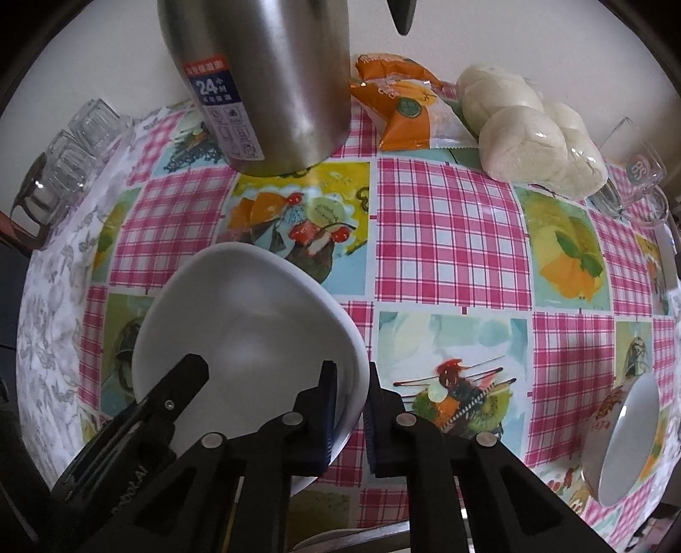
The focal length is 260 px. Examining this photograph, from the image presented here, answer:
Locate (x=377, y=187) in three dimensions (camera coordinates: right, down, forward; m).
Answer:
(0.025, -0.087, 0.187)

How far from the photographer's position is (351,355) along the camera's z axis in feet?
0.33

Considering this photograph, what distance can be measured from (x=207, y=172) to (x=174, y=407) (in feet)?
0.68

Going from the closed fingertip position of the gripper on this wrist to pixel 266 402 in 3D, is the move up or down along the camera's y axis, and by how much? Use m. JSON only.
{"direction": "down", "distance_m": 0.027}

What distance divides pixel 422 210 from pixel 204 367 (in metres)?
0.18

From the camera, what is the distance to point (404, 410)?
0.08 meters

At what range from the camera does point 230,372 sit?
0.15 meters

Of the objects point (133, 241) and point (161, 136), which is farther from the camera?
point (161, 136)

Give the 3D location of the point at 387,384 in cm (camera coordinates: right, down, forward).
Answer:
(2.6, 5.2, 15.4)

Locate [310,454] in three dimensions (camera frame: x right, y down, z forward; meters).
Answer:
(-0.010, 0.044, 0.065)

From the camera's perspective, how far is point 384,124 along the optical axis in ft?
0.60

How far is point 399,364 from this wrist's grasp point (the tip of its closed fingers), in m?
0.04

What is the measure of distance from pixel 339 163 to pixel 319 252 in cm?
8.5

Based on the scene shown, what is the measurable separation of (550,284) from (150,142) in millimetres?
469

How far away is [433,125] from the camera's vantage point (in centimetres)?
16.8

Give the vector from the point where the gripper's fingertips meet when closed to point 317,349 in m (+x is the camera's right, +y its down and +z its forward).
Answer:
(-0.017, -0.009, 0.018)

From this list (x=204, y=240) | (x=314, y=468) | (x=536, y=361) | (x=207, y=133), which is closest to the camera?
(x=314, y=468)

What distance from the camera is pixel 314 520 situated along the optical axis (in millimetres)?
131

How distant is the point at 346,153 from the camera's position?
19.9 cm

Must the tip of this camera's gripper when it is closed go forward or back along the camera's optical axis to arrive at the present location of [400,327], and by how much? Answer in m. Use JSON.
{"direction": "forward", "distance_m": 0.032}

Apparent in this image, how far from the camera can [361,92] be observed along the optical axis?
179mm

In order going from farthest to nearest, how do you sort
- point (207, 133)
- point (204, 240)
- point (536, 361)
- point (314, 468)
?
point (207, 133), point (204, 240), point (536, 361), point (314, 468)

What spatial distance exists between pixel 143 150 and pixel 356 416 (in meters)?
0.38

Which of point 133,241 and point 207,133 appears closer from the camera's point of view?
point 133,241

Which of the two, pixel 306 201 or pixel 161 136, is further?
pixel 161 136

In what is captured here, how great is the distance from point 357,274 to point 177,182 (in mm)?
202

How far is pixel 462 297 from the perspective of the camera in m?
0.16
